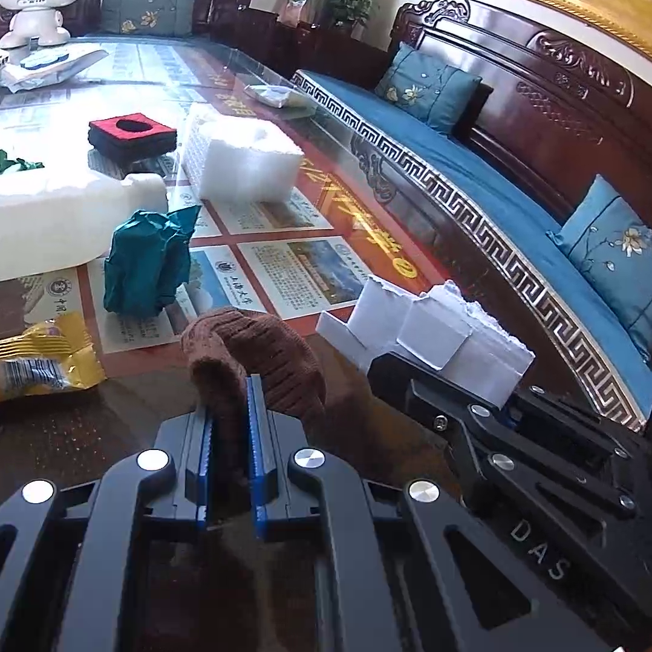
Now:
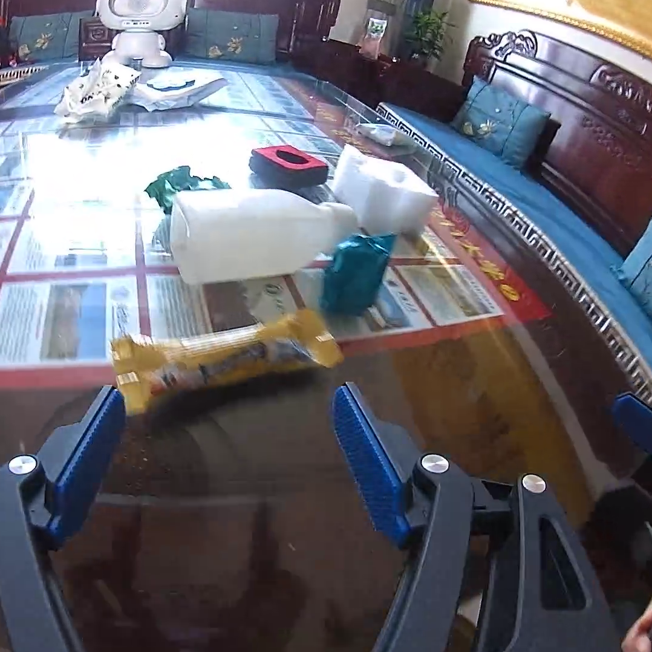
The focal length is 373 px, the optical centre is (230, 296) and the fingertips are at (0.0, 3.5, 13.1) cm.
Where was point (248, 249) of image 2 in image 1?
[17, 242]
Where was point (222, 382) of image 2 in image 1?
out of view
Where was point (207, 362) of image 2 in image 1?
out of view
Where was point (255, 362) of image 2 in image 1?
out of view
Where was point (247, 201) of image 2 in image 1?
[22, 184]
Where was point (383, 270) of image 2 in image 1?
[178, 253]
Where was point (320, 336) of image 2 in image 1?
[81, 349]
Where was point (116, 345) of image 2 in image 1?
out of view
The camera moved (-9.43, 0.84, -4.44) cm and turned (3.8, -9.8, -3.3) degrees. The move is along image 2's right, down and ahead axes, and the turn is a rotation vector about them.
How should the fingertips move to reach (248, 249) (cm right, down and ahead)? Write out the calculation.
In image 1: (17, 242)
Lens distortion: too large to triangulate
Estimated depth ≈ 24.0 cm
Right of the camera = (x − centre x) × depth / focal length = (248 − 230) × 24.0 / 373 = 1.2 cm
Down from the camera = (y − centre y) × depth / focal length = (249 − 296) × 24.0 / 373 = -3.0 cm
Offset = (right, down, depth) − fingertips = (1.2, -3.0, 24.0) − (0.0, 3.5, 13.1) = (1.2, -6.5, 10.9) cm
Between the fingers? no
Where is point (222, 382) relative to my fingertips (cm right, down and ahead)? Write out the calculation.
In image 1: out of view, so can't triangulate
Estimated depth ≈ 18.0 cm
Right of the camera = (x − centre x) × depth / focal length = (222 − 230) × 18.0 / 373 = -0.4 cm
Down from the camera = (y − centre y) × depth / focal length = (382 − 296) × 18.0 / 373 = 4.2 cm
Offset = (right, down, depth) − fingertips = (-0.4, 4.2, 18.0) − (0.0, 3.5, 13.1) = (-0.4, 0.7, 4.9) cm
Between the fingers? no
